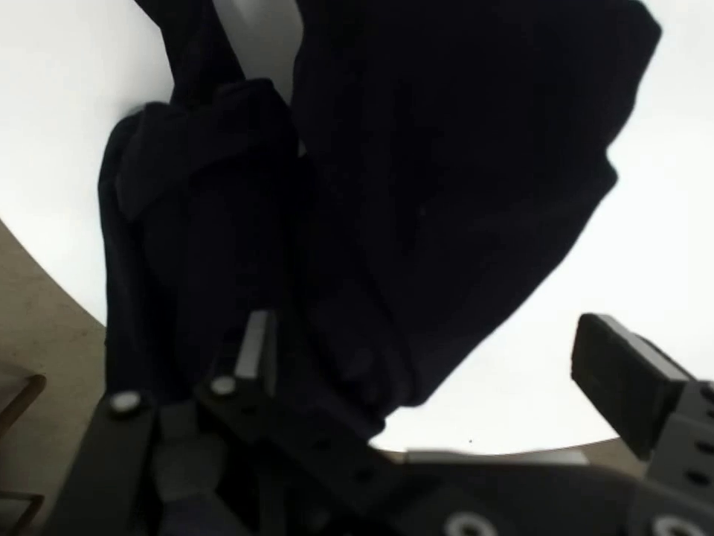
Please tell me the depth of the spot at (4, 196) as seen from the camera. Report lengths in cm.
about 40.1 cm

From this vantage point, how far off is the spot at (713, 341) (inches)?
about 20.7 in

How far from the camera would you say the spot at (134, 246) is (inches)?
about 9.3 in

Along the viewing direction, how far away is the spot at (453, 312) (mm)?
about 152 mm

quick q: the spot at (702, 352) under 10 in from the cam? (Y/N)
N

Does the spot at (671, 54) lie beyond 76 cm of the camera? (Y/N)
N

